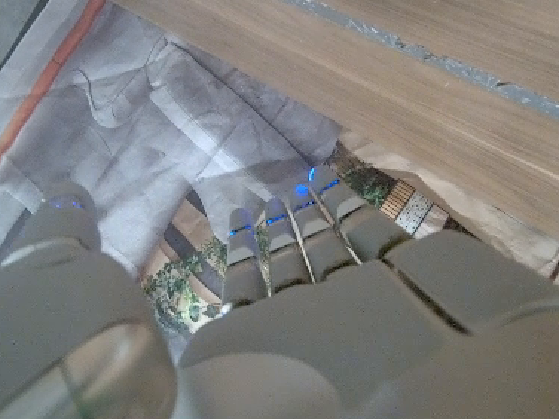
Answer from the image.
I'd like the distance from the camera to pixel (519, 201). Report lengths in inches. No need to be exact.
~16 in
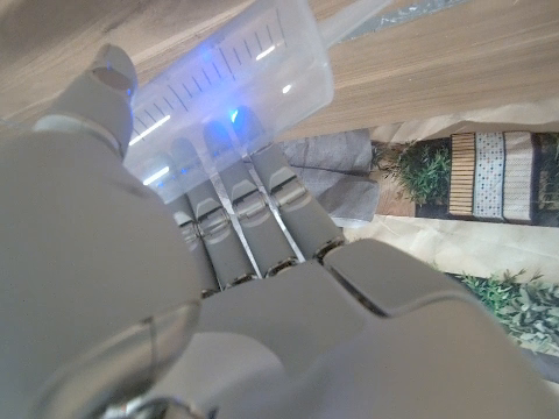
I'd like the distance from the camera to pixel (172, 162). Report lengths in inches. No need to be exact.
~4 in
